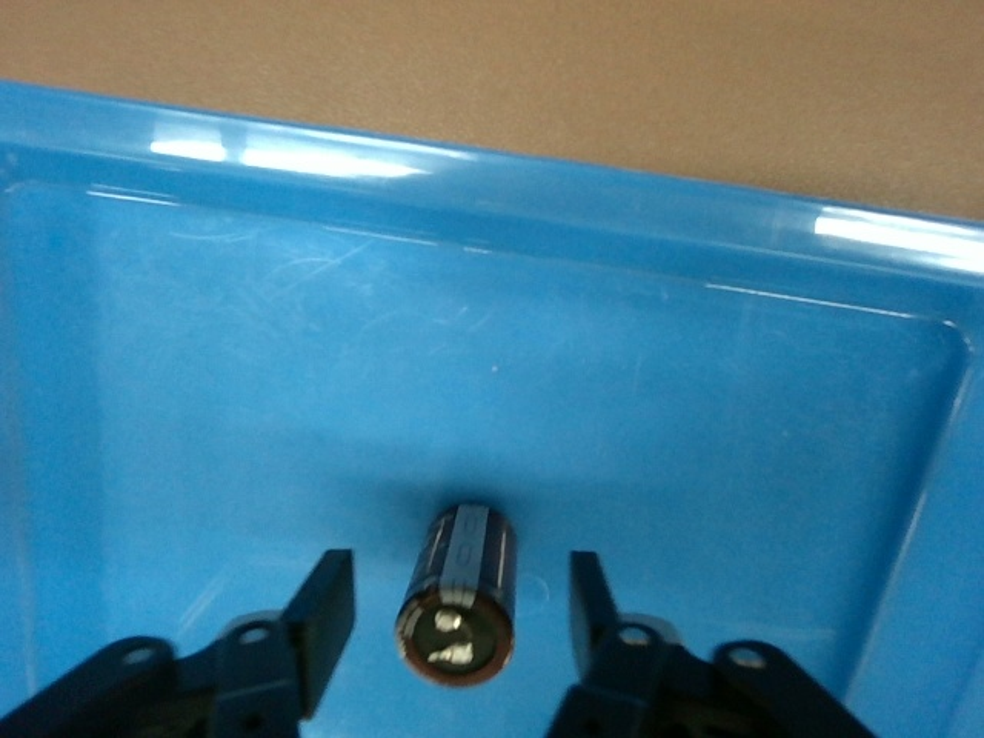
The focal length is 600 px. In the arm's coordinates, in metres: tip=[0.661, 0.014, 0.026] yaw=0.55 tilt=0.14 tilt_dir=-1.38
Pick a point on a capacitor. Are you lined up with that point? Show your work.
Capacitor: at (457, 594)
Going straight down, the gripper lands at: (459, 600)
Gap right in the image ≈ 0.002 m
Gap up in the image ≈ 0.013 m
Image right, in the arm's axes = (cos(yaw), sin(yaw)) = (cos(0.55), sin(0.55)) = (0.853, 0.523)
Image up, in the arm's axes = (-sin(yaw), cos(yaw)) = (-0.523, 0.853)
Move = gap right × image right + gap up × image up = 0.002 × (0.853, 0.523) + 0.013 × (-0.523, 0.853) = (-0.005, 0.012) m
New position = tip + move = (0.661, 0.014) + (-0.005, 0.012) = (0.656, 0.026) m
Distance to move = √((-0.005)² + 0.012²) = 0.013 m
Lined up (within 0.02 m)? 0.013 < 0.02, so yes
